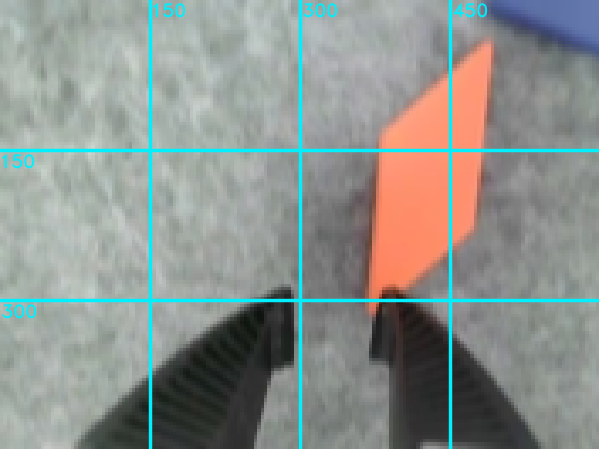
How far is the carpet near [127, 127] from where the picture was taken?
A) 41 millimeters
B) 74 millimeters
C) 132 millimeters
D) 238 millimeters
C
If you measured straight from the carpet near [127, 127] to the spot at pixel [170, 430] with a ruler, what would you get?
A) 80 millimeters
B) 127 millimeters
A
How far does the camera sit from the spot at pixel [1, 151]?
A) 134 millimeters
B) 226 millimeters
A
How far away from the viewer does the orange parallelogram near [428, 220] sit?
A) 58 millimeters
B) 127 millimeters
B
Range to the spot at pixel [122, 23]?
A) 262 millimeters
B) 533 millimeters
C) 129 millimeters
C
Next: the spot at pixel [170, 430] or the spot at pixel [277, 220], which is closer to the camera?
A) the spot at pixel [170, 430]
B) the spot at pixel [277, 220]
A
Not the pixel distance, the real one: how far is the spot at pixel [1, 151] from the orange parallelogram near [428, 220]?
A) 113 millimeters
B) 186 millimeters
A
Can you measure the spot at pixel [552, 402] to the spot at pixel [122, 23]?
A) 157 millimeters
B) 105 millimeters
A
